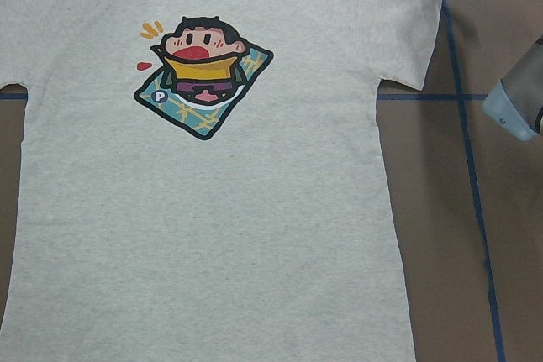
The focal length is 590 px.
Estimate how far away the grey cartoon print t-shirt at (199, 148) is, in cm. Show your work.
Edge pixels: (18, 153), (380, 143)
Actual size ≈ 53.0 cm
Size in pixels = √((380 - 18)² + (153 - 143)²) = 362 px
Depth = focal length × actual size / size in pixels = 590 × 53.0 / 362 = 86.4 cm
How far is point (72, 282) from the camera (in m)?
0.793
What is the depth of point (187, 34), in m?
0.932
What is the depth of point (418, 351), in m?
0.765
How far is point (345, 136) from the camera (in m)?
0.873
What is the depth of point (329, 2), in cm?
96.2
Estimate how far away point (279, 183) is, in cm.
84.6
